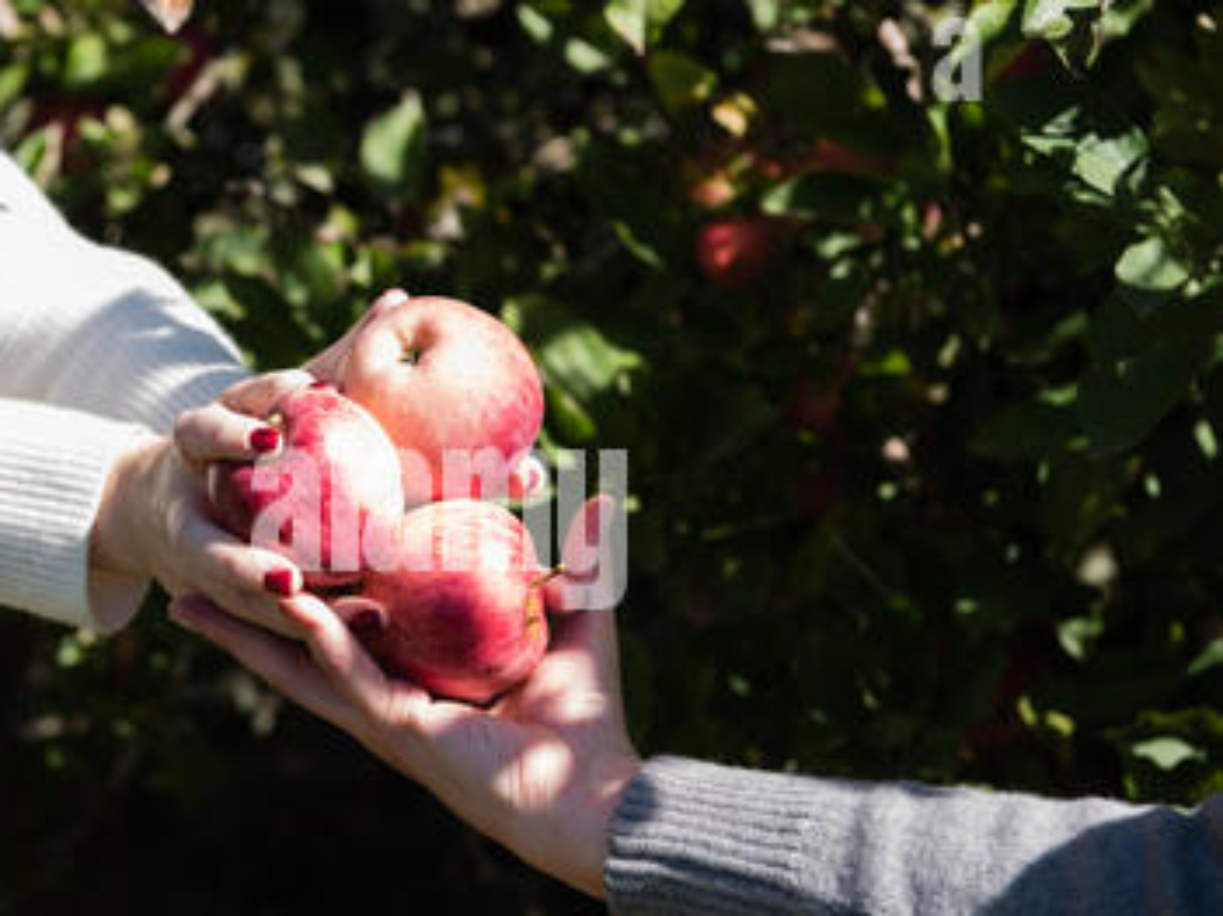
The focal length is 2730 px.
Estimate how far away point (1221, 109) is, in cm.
104.4
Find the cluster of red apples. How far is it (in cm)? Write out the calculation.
Position in the image: (409, 496)
Opposite edges: (378, 318), (451, 698)
Size in pixels = √((451 - 378)² + (698 - 318)²) = 387 px
Actual size ≈ 14.3 cm
Distance from the camera = focal length · actual size / size in pixels = 2730 · 14.3 / 387 = 100.9 cm
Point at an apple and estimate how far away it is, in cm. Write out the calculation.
Position in the image: (447, 395)
Opposite edges: (388, 311), (506, 492)
Size in pixels = √((506 - 388)² + (492 - 311)²) = 216 px
Actual size ≈ 8.1 cm
Distance from the camera = focal length · actual size / size in pixels = 2730 · 8.1 / 216 = 102.4 cm
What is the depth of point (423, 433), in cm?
102.0
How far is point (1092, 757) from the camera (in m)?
1.23
